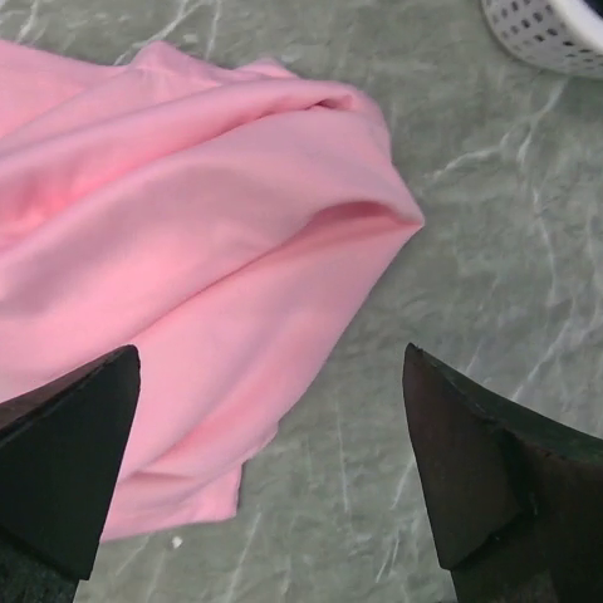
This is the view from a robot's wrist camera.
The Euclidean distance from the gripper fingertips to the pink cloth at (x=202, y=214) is 125 millimetres.
